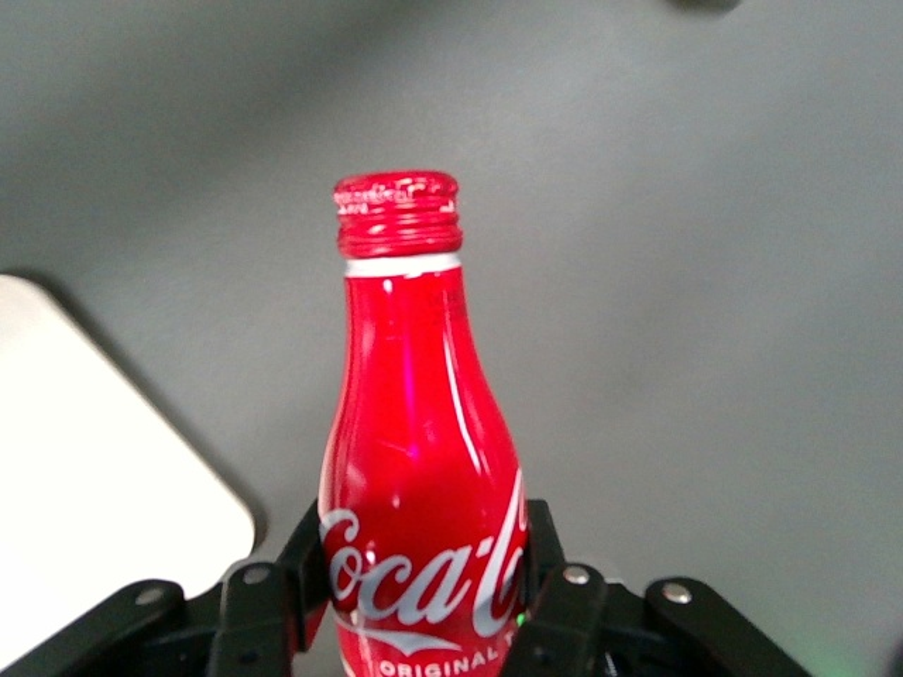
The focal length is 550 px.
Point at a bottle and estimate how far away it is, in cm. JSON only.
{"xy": [421, 485], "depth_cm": 11.3}
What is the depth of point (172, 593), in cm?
10.3
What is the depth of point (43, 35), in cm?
34.0
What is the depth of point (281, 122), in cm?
36.8
